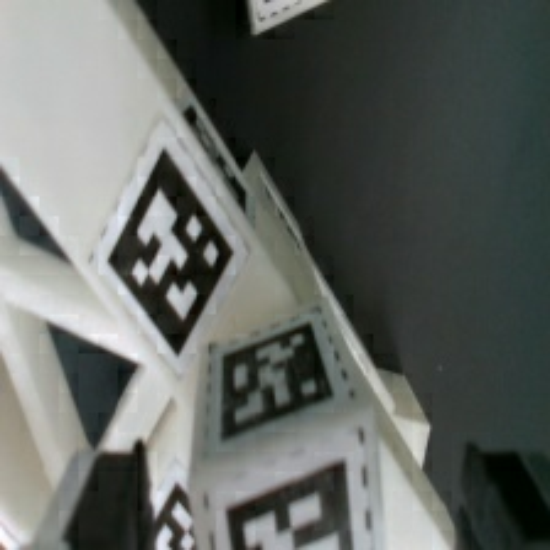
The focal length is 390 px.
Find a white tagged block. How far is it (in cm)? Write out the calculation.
Position in the image: (286, 450)
Opposite edges: (197, 428), (374, 428)
Size in the image = 374 - 197 = 177 px
Real size ≈ 3.0 cm
Depth = focal length × real size / size in the image = 390 × 3.0 / 177 = 6.6 cm
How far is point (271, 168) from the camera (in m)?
0.188
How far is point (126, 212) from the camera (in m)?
0.085
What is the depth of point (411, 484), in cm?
10.4
